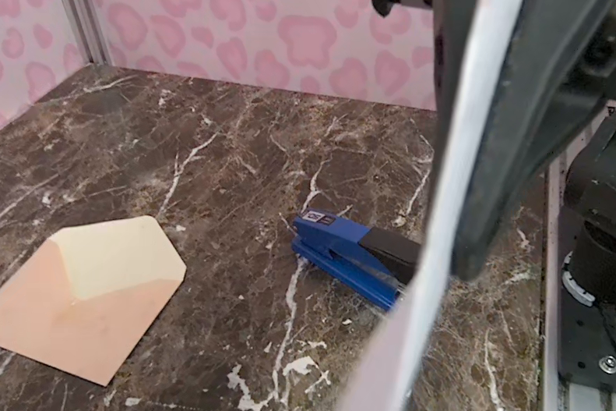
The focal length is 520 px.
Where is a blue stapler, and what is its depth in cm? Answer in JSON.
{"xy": [355, 252], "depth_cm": 46.1}
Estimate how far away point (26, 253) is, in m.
0.533
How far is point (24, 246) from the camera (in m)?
0.541
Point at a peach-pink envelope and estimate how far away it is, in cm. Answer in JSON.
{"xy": [80, 301], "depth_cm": 48.2}
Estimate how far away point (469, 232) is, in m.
0.088
